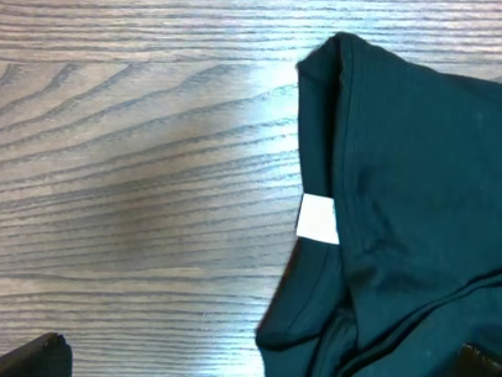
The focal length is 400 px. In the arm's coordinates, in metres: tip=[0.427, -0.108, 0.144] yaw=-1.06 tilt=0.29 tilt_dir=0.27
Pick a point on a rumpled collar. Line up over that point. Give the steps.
Rumpled collar: pixel (343, 256)
Where the gripper would land: (244, 228)
Gap right in the picture ~ 0.060 m
Gap up in the picture ~ -0.018 m
Picture right, in the arm's axes = (cos(yaw), sin(yaw)) = (cos(-1.06), sin(-1.06)) = (0.489, -0.872)
Picture up, in the arm's axes = (-sin(yaw), cos(yaw)) = (0.872, 0.489)
Move = gap right * picture right + gap up * picture up = 0.060 * (0.489, -0.872) + (-0.018) * (0.872, 0.489) = (0.014, -0.061) m
New position = tip + move = (0.427, -0.108) + (0.014, -0.061) = (0.441, -0.169) m
Distance to move = sqrt(0.014**2 + (-0.061)**2) = 0.063 m
Lined up to begin with (within 0.02 m)? 0.063 >= 0.02, so no
